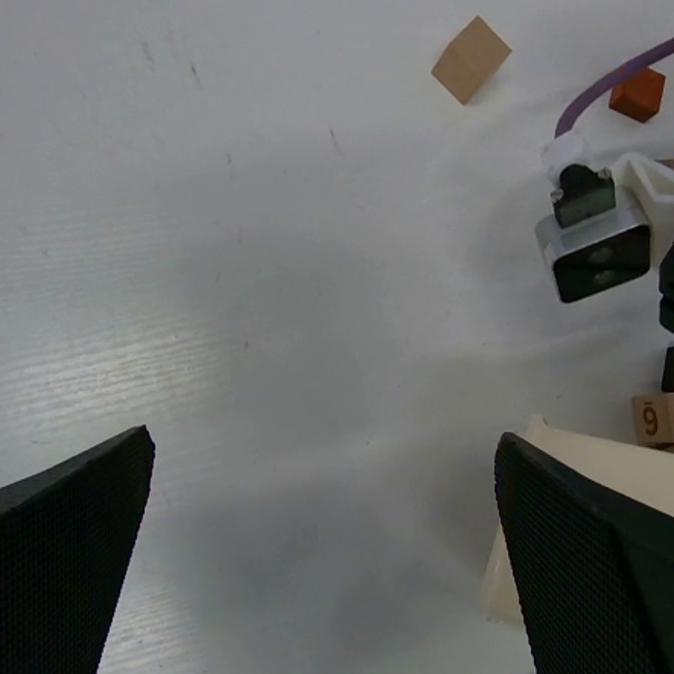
the way the box @ [650, 510] has to move sideways to be horizontally centred in the shot: left.
Vertical direction in the photo, the orange-brown block @ [635, 95] to the box @ [650, 510]: down.
Judged by distance to the camera, the orange-brown block @ [635, 95] versus the box @ [650, 510] is farther.
the way the orange-brown block @ [635, 95] has to move sideways to be horizontally centred in the shot: left.
